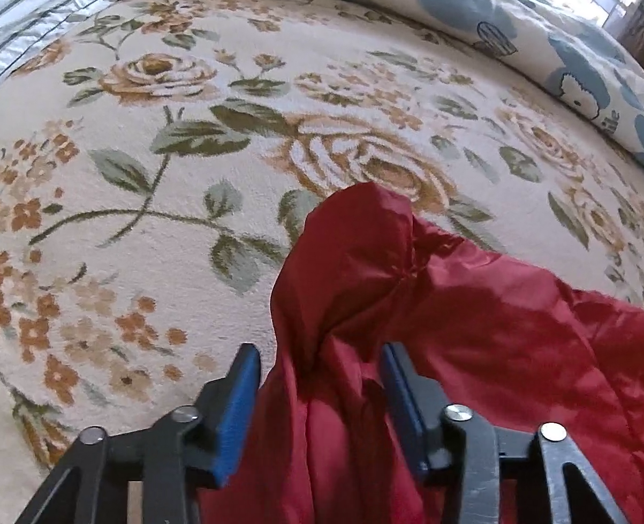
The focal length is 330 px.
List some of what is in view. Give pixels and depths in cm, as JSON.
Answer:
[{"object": "bed", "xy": [155, 168], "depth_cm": 24.3}, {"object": "red jacket", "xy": [503, 356], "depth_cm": 11.0}]

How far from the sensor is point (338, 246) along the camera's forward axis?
0.123m

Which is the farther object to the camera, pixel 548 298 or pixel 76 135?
pixel 76 135

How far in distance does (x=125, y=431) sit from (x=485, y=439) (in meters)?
0.184

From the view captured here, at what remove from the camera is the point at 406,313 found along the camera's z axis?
0.118 meters

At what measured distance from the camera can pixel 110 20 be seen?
1.182 feet

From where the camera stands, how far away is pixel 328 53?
0.388m

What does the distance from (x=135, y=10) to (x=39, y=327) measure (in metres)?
0.550

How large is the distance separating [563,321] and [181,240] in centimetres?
23.6

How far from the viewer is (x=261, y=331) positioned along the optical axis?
20.3cm

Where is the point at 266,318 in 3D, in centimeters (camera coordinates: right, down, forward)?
(-3.5, 3.6, 20.9)

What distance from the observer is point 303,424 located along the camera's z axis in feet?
0.311

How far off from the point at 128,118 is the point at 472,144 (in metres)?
0.381

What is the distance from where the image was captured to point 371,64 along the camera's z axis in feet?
1.304

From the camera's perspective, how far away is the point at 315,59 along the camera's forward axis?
371 millimetres

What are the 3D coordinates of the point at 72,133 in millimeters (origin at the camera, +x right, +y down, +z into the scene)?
(-246, -128, 241)

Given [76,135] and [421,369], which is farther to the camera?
[76,135]

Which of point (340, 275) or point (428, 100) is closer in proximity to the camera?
point (340, 275)
